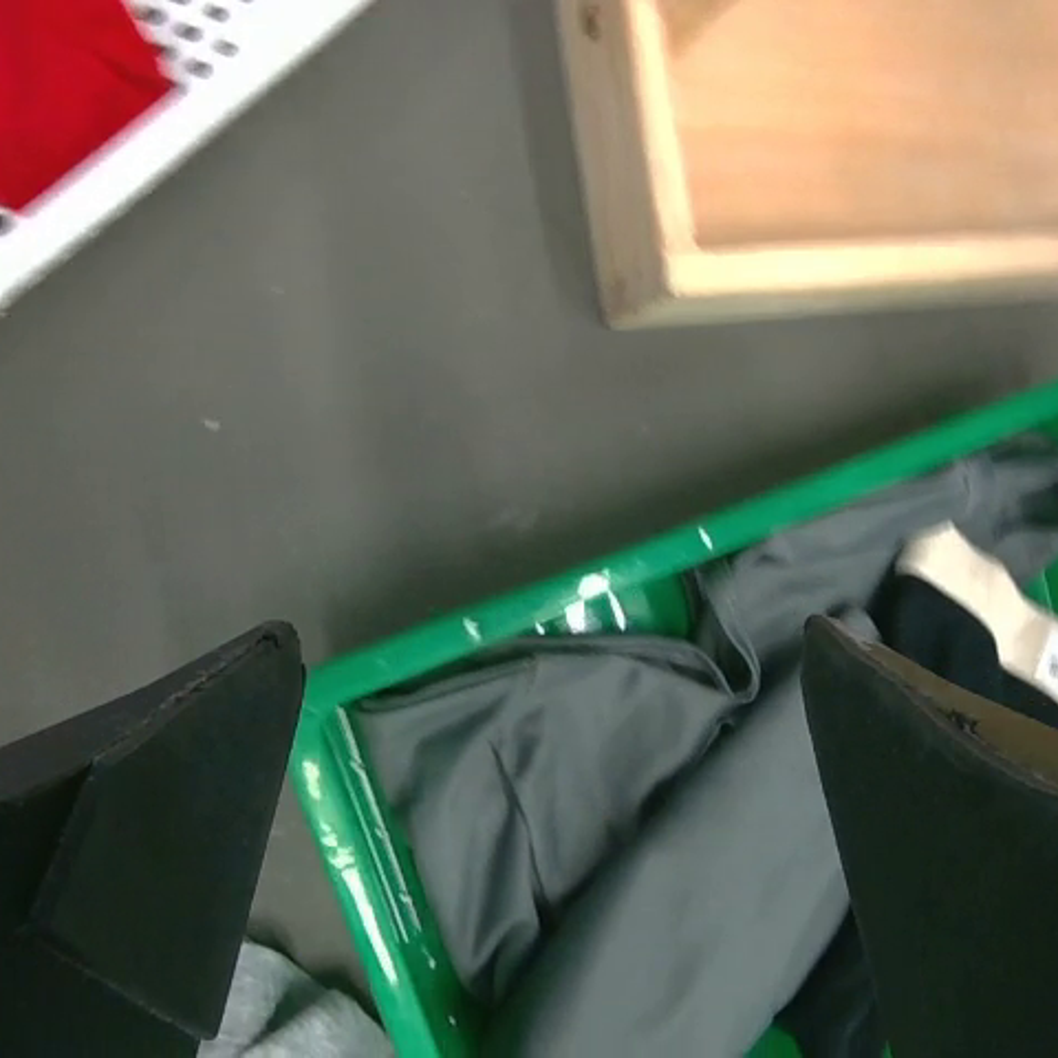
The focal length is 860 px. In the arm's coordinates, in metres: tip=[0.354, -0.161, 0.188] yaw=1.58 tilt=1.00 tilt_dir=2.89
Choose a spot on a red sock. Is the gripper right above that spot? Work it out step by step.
Red sock: at (18, 87)
Spot straight below the gripper: (412, 625)
Error right in the image ≈ -0.111 m
Error up in the image ≈ 0.149 m
Image right, in the arm's axes = (cos(yaw), sin(yaw)) = (cos(1.58), sin(1.58)) = (-0.009, 1.000)
Image up, in the arm's axes = (-sin(yaw), cos(yaw)) = (-1.000, -0.009)
Move = error right × image right + error up × image up = -0.111 × (-0.009, 1.000) + 0.149 × (-1.000, -0.009) = (-0.148, -0.112) m
Goal = tip + move = (0.354, -0.161) + (-0.148, -0.112) = (0.206, -0.273) m
Distance to move = √((-0.148)² + (-0.112)²) = 0.186 m
Lined up (within 0.02 m)? 0.186 ≥ 0.02, so no
